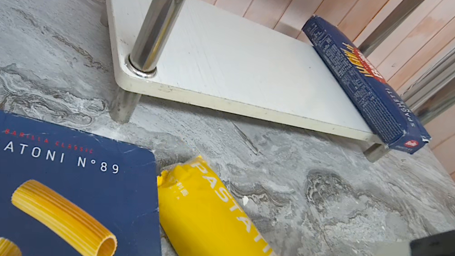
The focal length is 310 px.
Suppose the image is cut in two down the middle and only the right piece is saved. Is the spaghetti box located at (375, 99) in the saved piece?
yes
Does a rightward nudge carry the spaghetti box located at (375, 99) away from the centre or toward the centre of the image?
away from the centre
